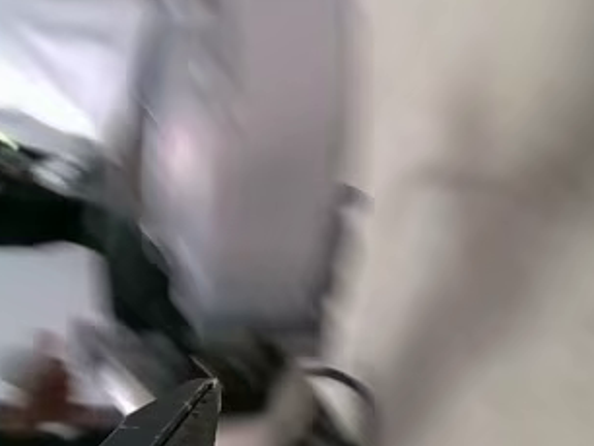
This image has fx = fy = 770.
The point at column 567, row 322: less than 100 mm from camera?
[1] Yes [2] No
2
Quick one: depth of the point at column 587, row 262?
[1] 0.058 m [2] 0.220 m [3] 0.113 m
2
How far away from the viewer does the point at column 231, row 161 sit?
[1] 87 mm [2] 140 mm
2
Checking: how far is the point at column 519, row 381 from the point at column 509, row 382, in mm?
5 mm
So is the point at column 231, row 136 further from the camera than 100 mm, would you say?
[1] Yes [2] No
1
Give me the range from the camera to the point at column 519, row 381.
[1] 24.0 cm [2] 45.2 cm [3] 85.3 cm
1
